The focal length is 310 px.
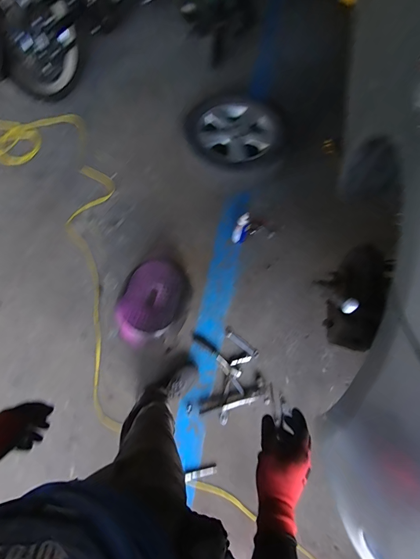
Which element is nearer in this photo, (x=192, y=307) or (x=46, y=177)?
(x=192, y=307)

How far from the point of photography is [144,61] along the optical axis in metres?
1.809

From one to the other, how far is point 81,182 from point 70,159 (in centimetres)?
17.6

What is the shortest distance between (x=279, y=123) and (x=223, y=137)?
32.5 cm

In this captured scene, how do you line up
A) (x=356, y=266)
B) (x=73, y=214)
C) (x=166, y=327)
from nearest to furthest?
(x=356, y=266) < (x=166, y=327) < (x=73, y=214)

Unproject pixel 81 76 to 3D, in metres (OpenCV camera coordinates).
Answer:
(-0.781, -1.233, 1.883)

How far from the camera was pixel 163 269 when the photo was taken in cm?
125.7

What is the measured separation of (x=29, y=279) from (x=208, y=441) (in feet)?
3.483

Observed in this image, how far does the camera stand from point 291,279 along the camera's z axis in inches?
56.89

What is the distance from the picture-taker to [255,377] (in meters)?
1.283

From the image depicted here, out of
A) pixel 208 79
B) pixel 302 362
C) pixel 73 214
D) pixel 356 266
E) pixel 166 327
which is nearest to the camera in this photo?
pixel 356 266

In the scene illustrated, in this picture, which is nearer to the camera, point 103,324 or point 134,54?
point 103,324

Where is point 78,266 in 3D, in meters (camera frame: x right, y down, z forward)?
(-0.618, -0.059, 1.465)

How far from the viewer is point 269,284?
57.41 inches

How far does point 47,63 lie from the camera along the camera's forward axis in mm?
1738

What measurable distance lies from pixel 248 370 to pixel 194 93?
1.568m

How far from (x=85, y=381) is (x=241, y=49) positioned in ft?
6.223

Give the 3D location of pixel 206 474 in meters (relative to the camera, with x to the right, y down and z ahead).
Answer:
(-0.012, 0.719, 1.143)

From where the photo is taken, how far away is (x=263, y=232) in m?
1.573

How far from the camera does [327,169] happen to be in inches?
55.37

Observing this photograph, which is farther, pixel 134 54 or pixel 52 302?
pixel 134 54

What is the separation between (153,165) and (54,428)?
1.325 metres

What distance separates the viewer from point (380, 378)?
47.4cm
